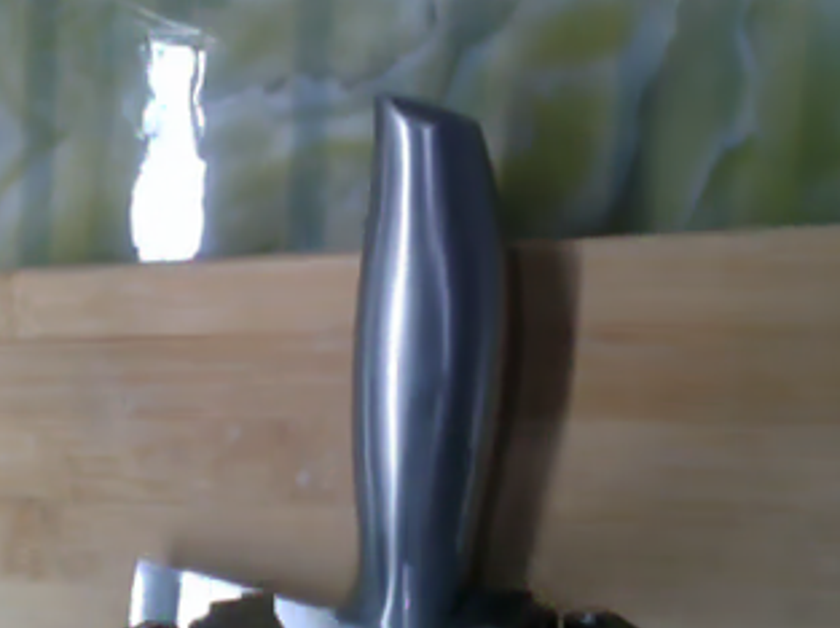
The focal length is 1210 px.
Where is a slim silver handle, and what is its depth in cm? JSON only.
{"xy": [430, 288], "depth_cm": 24.6}
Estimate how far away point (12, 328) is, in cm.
31.0
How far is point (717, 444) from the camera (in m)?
0.249
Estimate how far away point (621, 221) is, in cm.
27.2
